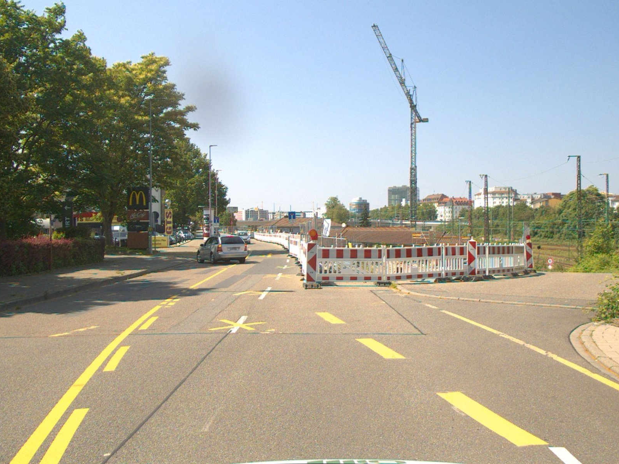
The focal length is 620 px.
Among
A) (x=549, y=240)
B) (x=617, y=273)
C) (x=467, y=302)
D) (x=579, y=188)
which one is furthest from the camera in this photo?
(x=579, y=188)

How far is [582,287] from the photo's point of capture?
52.0 feet

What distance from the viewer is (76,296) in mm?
16280

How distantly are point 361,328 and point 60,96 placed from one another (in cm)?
3050

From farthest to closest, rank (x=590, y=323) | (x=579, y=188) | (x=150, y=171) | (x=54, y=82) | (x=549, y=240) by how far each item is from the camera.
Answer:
1. (x=579, y=188)
2. (x=150, y=171)
3. (x=54, y=82)
4. (x=549, y=240)
5. (x=590, y=323)

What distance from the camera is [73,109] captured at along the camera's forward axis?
30.4m

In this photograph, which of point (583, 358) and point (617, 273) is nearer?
point (583, 358)

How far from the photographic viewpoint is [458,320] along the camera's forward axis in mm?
10553

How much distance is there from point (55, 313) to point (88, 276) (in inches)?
396

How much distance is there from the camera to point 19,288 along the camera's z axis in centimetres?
1704

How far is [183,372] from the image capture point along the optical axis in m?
6.74

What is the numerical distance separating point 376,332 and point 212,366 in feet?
10.3

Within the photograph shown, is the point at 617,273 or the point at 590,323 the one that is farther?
the point at 617,273

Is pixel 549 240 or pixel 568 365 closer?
pixel 568 365

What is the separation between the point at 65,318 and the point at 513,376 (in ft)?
27.4

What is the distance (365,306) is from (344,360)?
5544 mm

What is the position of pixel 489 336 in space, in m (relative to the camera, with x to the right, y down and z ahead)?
(2.56, 1.42, 8.83)

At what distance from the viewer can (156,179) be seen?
157 ft

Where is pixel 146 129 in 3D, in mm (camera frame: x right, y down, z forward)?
(-11646, -7031, 45016)

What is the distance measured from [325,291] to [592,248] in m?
31.7

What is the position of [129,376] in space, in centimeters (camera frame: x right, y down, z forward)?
(-188, 144, 657)

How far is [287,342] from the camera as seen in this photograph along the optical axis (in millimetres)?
8513

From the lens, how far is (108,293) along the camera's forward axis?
1650cm
